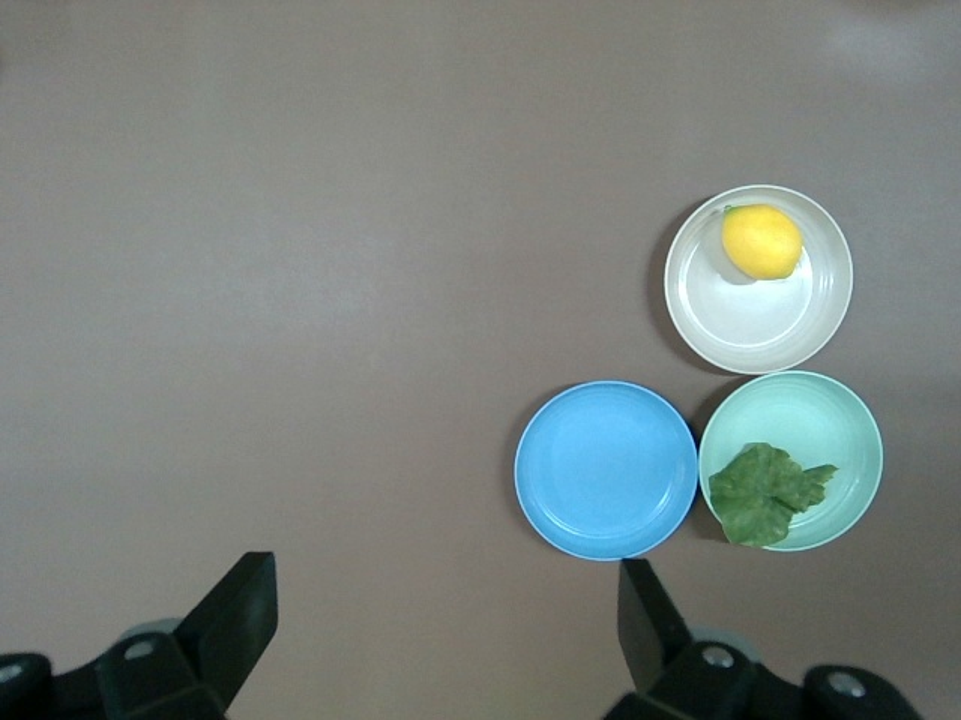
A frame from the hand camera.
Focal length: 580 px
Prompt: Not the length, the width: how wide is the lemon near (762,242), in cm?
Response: Approximately 7 cm.

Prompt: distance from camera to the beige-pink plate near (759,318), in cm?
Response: Approximately 63 cm.

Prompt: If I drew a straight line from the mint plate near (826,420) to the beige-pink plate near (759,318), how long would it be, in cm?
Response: Approximately 14 cm.

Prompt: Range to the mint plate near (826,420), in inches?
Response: Approximately 25 in.

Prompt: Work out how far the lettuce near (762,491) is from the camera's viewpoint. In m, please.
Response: Approximately 0.63 m.

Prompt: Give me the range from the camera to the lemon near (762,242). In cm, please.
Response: Approximately 56 cm.

